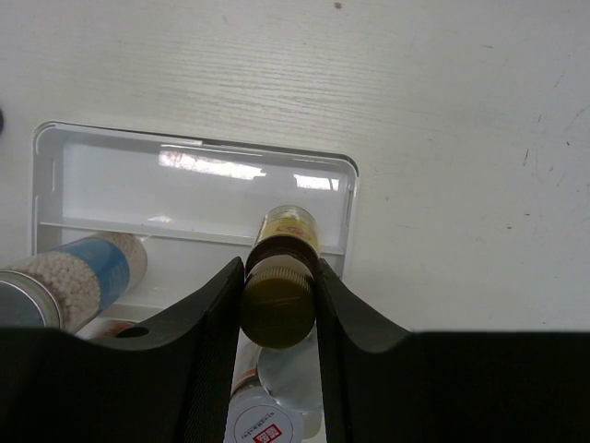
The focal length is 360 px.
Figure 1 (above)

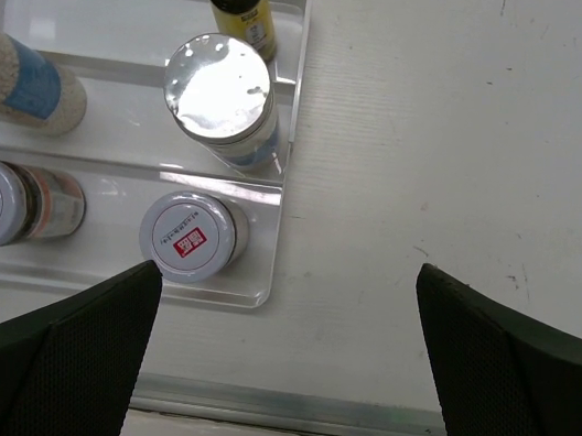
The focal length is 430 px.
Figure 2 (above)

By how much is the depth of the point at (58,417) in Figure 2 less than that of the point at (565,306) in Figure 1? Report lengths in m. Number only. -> 0.279
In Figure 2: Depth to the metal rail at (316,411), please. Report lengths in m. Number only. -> 0.383
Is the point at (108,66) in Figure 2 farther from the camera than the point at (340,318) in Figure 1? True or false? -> true
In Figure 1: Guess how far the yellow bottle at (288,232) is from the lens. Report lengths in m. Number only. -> 0.167
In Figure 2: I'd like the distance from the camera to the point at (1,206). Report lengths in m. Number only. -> 0.288
